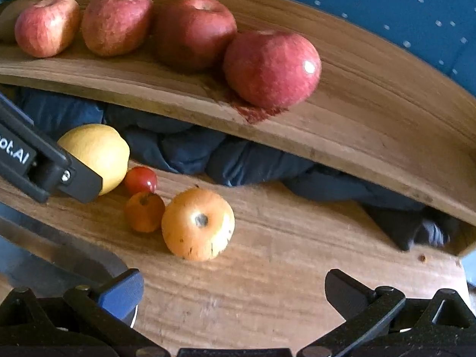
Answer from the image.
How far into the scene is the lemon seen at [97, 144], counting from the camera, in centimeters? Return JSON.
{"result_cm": 17.5}
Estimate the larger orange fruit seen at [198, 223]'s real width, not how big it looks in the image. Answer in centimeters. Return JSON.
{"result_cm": 4.5}
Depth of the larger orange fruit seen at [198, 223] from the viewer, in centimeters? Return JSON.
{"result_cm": 17.4}
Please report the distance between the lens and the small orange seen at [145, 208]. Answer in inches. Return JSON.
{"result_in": 7.4}
